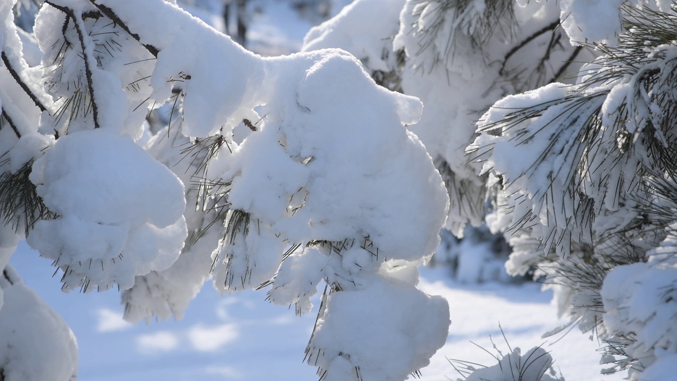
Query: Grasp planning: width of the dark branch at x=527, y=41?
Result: about 9 millimeters
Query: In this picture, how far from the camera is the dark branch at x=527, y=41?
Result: about 1306 millimeters
